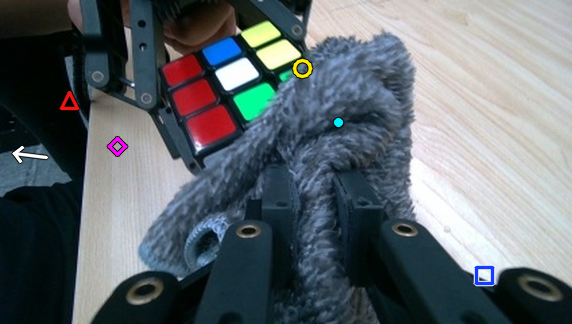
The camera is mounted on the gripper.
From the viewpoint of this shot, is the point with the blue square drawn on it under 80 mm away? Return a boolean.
False
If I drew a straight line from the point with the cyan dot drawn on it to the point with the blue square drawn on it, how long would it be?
About 152 mm
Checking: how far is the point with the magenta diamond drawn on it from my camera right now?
About 251 mm
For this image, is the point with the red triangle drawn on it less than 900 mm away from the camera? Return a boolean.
True
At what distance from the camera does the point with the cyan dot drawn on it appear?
About 94 mm
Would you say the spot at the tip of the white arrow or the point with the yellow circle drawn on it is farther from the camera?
The spot at the tip of the white arrow
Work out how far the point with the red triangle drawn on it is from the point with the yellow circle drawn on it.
About 399 mm
